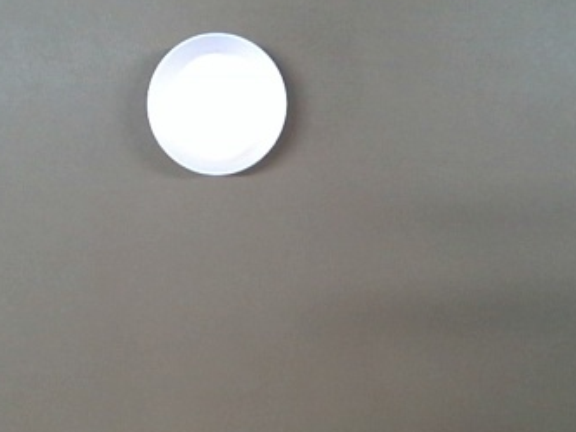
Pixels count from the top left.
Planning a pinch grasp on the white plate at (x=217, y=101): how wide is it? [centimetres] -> roughly 12.3 cm
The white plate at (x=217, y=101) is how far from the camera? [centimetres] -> That's 61.1 cm.
